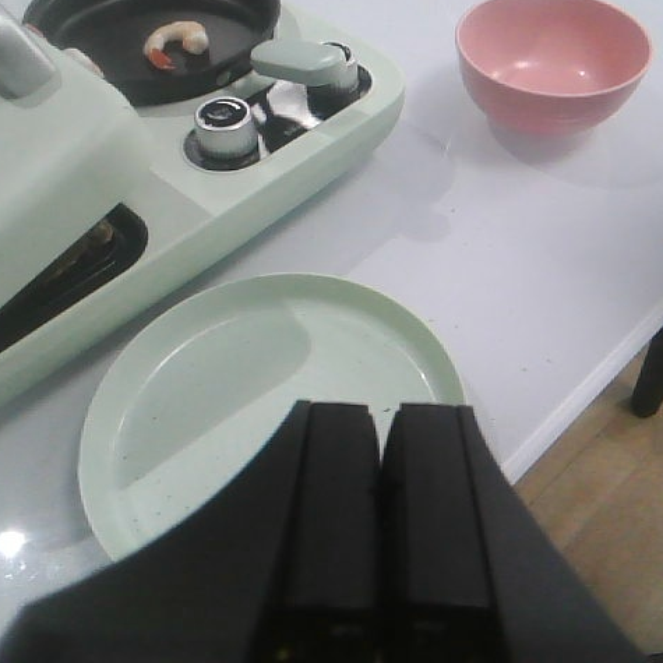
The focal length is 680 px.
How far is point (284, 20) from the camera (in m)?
0.484
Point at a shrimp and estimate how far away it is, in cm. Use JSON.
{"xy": [190, 34], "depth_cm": 46.1}
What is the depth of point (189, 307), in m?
0.375
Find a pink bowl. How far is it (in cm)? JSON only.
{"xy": [549, 62], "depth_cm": 53.0}
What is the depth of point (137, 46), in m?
0.468
